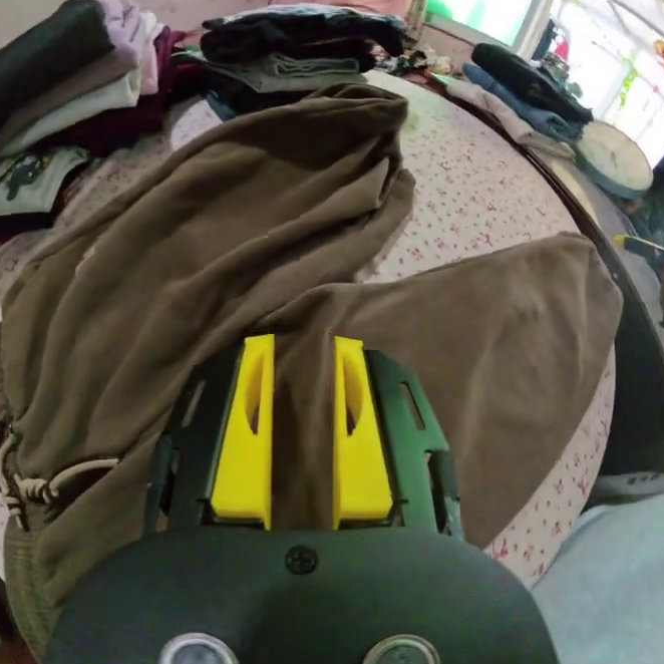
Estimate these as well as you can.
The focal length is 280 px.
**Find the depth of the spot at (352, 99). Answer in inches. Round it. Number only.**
11

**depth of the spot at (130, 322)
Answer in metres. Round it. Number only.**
0.21

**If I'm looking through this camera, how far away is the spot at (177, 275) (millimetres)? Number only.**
234

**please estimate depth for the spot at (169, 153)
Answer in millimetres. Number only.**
346

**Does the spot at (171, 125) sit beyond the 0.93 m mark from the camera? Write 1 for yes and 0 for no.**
0

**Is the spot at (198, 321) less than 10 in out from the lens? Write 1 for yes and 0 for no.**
1

